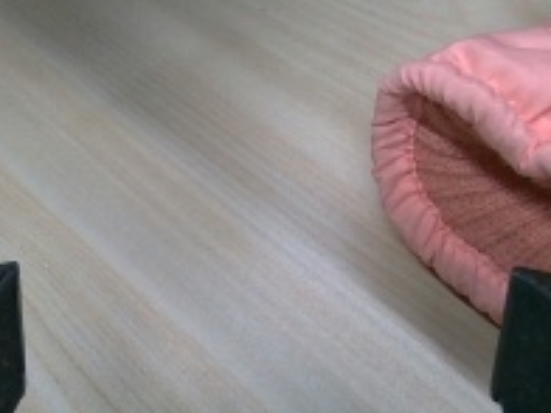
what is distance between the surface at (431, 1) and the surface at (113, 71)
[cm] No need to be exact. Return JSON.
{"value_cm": 10}
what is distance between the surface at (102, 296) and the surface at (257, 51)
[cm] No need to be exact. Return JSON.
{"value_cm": 9}
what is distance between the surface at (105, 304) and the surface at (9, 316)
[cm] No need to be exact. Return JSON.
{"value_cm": 6}
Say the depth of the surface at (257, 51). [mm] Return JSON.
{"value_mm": 186}
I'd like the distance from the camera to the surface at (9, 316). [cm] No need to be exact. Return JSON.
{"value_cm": 9}
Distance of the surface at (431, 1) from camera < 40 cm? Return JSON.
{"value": true}
